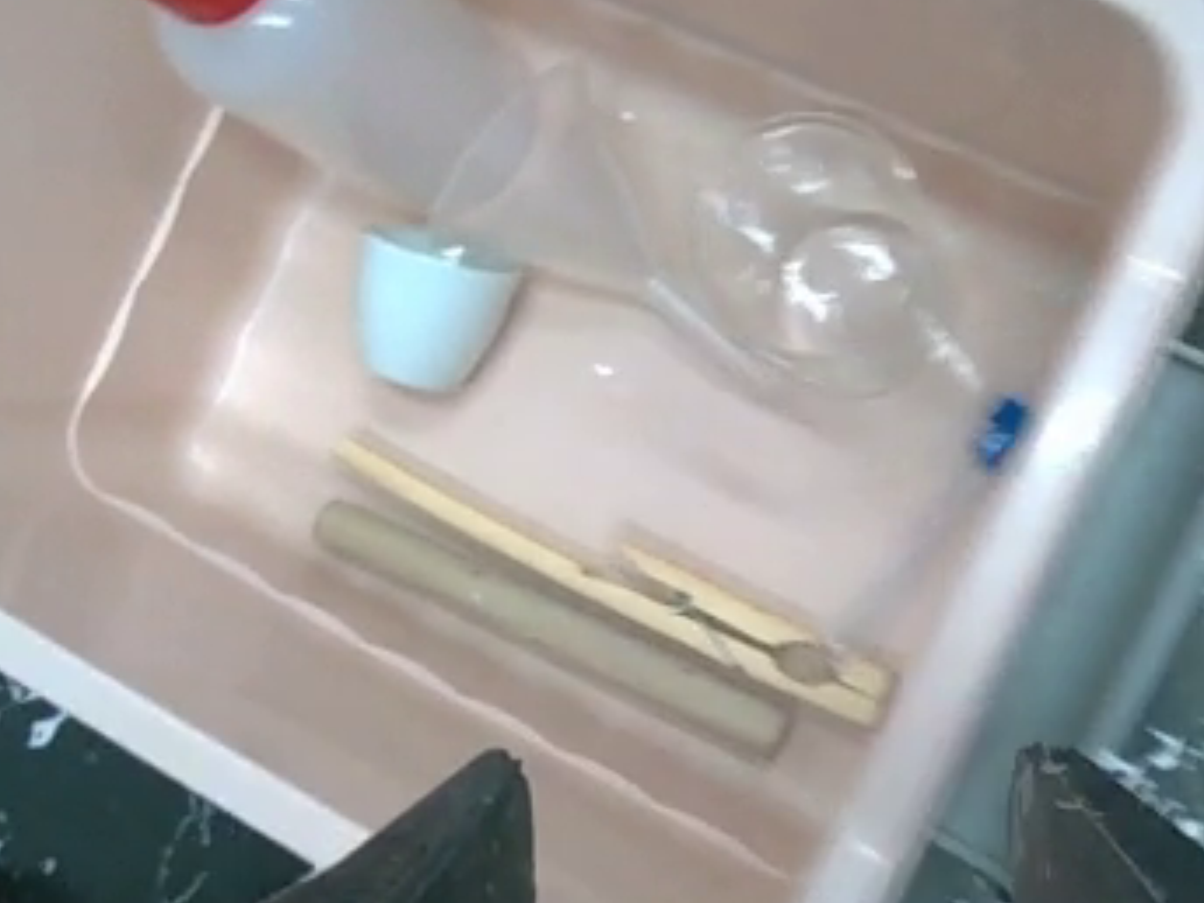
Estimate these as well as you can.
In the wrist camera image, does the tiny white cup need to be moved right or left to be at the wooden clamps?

Right

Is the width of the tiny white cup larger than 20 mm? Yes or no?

Yes

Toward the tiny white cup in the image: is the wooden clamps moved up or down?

Up

